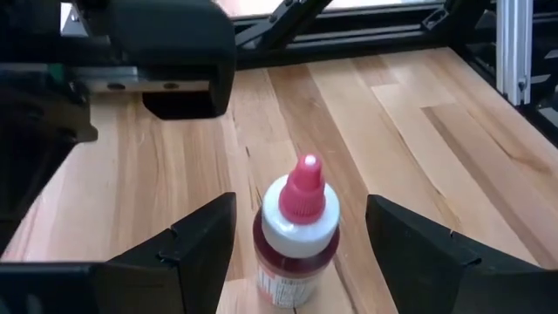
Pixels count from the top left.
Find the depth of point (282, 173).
221 mm.
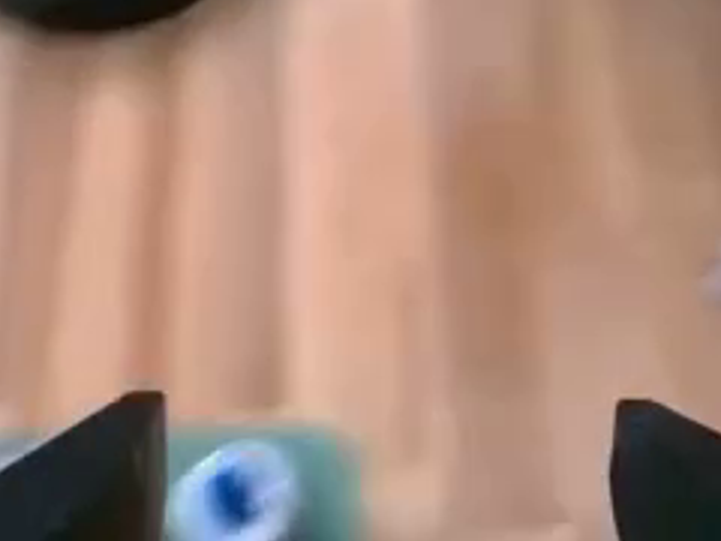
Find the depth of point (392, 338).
359 mm.
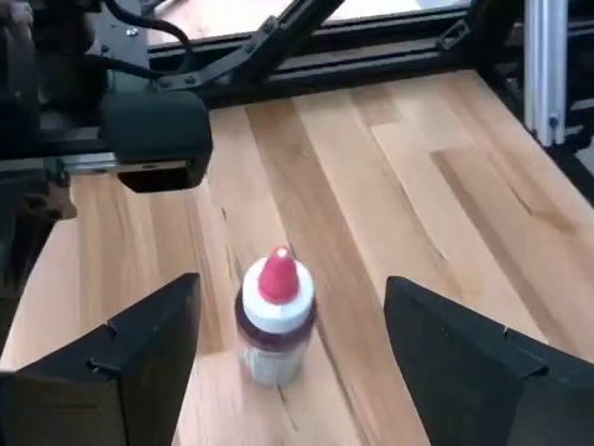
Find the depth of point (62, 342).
224 mm.
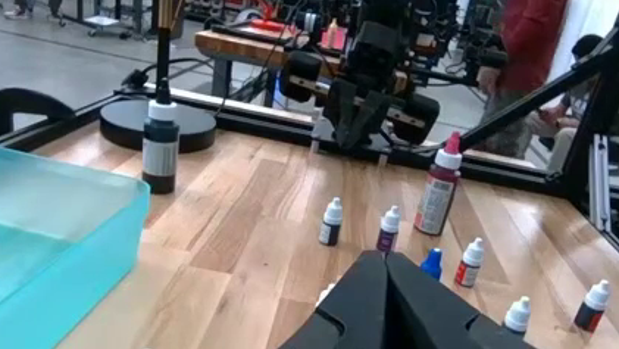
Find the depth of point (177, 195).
471 mm.
